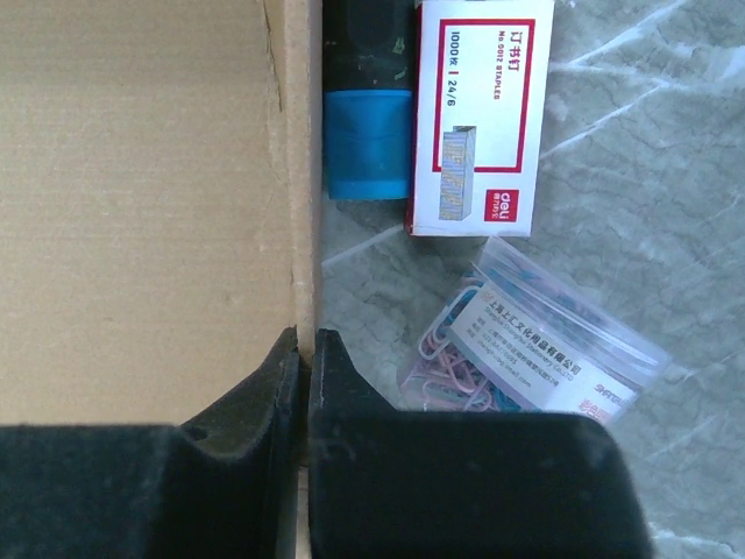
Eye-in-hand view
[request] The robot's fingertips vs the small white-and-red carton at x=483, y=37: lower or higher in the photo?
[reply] lower
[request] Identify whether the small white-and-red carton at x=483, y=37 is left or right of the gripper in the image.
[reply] right
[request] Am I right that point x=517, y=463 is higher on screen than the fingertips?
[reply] no
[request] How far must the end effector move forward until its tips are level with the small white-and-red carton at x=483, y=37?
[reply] 2.5 in
